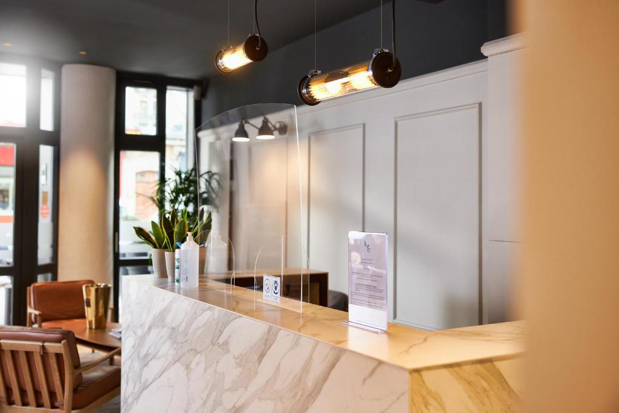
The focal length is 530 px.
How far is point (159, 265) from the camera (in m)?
2.809
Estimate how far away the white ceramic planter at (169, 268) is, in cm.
270.5
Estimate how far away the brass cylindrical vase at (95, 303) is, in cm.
431.6
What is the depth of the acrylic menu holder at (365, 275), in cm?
143.6
